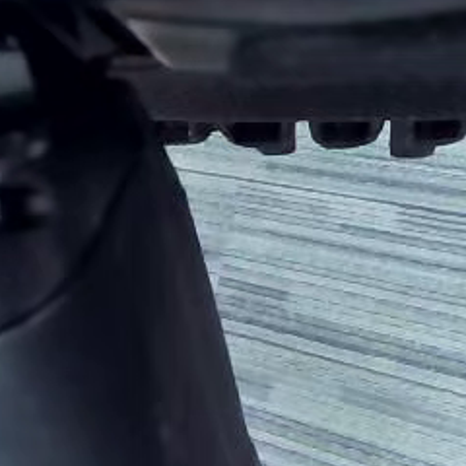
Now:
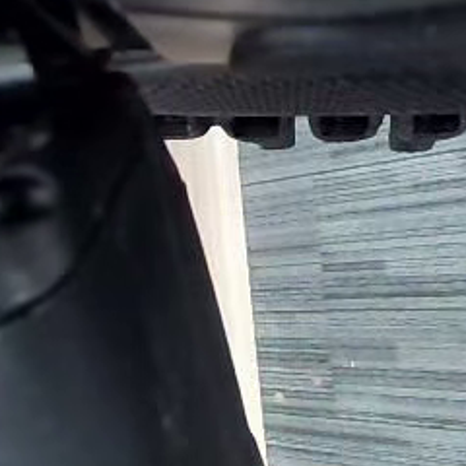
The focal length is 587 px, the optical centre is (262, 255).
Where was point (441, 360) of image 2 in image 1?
[315, 413]
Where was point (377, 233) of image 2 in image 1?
[289, 263]
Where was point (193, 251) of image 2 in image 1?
on the gripper
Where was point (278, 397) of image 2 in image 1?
hidden
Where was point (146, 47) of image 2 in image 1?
on the gripper
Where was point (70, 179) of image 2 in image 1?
on the gripper
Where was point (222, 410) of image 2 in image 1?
on the gripper
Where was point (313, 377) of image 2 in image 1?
hidden
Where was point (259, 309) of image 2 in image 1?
hidden
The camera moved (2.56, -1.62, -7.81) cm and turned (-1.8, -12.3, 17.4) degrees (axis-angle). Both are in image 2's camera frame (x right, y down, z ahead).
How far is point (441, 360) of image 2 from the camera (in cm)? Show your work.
Same point in image 1: (315, 413)
Lens distortion: small
With the camera's turn undone = (315, 413) rotated by (1.8, 12.3, -17.4) degrees = (489, 358)
Shift in x = 489 - 441 = 48 px
Pixels from centre = 489 - 262 = 227 px
Depth = (focal length * move right - pixels from centre * move ahead) / shift = (587 * 2.56 - 227 * (-7.81)) / 48 = (1502.72 - (-1772.87)) / 48 = 3275.59 / 48 = 68.2 cm
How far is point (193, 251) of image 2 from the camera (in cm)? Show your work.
Same point in image 1: it moves with the camera, so can't triangulate
Estimated depth: about 7.4 cm
